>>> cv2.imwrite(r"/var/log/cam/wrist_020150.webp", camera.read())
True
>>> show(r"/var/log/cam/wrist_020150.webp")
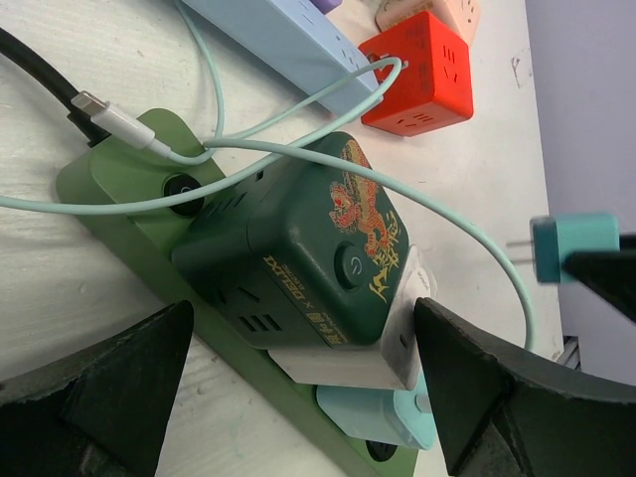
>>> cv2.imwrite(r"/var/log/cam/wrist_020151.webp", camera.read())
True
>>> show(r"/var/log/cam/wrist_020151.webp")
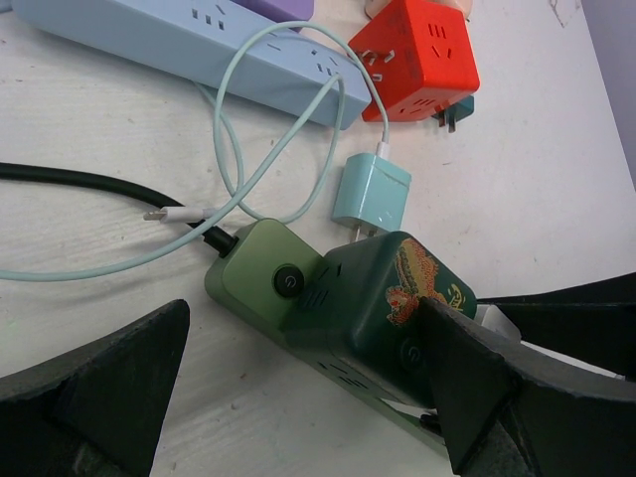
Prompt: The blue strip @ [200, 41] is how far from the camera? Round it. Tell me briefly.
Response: It's 17 cm away.

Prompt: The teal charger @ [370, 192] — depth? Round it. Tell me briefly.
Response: About 23 cm.

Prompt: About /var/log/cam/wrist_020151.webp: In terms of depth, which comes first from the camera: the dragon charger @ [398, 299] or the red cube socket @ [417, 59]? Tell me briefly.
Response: I'd say the dragon charger.

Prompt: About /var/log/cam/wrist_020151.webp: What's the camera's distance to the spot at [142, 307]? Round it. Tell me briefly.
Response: Roughly 18 cm from the viewpoint.

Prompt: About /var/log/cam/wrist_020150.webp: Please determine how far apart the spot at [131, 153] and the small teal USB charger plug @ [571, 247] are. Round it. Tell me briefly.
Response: Somewhere around 24 cm.

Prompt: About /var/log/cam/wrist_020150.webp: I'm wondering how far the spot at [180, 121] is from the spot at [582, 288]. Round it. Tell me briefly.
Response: About 71 cm.

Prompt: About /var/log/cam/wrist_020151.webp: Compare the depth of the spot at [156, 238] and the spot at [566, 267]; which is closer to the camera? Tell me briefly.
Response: It looks like the spot at [156, 238] is nearer.

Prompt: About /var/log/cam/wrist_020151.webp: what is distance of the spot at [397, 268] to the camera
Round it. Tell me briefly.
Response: Around 15 cm.

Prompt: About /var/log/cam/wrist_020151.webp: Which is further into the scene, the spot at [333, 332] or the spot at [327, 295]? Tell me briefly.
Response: Probably the spot at [327, 295].

